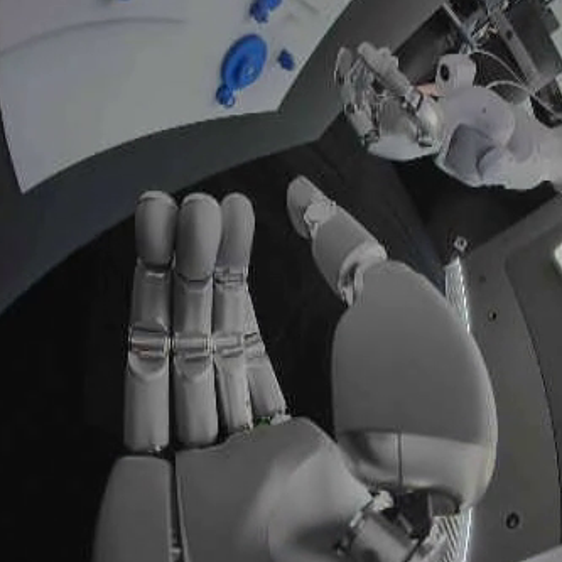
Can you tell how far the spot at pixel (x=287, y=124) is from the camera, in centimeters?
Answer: 49.7 cm
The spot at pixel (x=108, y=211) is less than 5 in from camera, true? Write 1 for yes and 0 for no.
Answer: 0
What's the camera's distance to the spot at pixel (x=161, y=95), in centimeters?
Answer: 18.2 cm
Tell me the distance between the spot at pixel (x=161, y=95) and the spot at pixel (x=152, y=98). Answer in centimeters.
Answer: 0.9 cm
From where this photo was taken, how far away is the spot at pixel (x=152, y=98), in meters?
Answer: 0.177 m
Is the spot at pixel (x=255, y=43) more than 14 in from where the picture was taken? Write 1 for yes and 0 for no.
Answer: 0
